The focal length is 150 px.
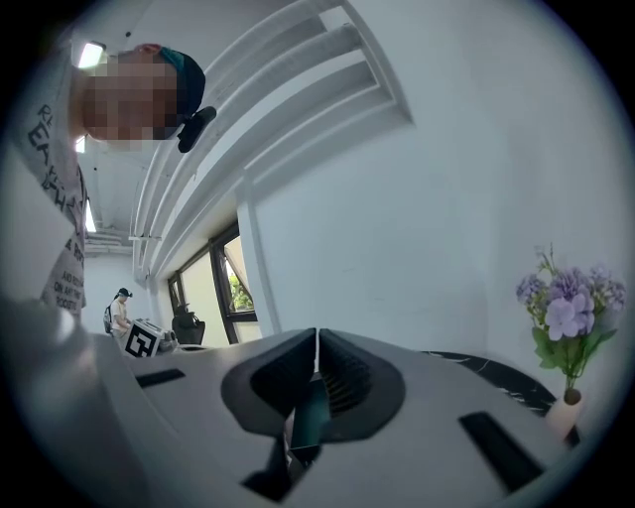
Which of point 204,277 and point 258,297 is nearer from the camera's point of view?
point 258,297

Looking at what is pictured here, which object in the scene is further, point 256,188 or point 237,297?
point 237,297

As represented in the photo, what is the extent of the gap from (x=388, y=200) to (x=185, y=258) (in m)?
2.508

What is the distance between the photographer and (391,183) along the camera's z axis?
0.511 metres

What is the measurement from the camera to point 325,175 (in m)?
0.628

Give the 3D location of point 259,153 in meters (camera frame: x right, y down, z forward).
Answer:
(-0.390, -0.660, 0.828)

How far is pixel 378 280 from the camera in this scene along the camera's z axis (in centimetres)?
53.6

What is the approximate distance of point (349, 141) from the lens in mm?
578

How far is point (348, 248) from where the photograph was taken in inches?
23.08

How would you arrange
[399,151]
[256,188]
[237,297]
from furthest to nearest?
[237,297] → [256,188] → [399,151]

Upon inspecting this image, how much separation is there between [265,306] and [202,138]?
1025mm

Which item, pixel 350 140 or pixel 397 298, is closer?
pixel 397 298

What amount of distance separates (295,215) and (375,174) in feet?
1.314

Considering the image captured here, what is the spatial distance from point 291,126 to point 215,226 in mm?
1079

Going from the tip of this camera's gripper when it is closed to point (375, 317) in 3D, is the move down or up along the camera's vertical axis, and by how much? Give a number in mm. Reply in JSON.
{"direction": "down", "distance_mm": 191}

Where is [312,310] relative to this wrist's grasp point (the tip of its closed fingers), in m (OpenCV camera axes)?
(-0.026, 0.202, 0.551)

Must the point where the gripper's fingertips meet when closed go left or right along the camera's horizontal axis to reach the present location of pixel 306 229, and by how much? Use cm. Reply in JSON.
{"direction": "left", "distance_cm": 5.3}

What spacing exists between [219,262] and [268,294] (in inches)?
41.50

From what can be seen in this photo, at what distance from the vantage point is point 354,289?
57.5 cm

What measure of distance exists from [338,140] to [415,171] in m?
0.374

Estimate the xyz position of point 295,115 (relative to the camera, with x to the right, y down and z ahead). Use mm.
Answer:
(-141, -814, 684)

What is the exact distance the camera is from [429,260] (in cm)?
45.6

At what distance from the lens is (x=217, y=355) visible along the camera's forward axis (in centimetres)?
5.4

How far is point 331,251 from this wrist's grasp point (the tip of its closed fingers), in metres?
0.518

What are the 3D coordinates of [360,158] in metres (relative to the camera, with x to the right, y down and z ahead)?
(0.177, -0.410, 0.561)

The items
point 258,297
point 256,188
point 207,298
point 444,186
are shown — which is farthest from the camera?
point 207,298

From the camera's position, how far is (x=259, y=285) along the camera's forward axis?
0.741 meters
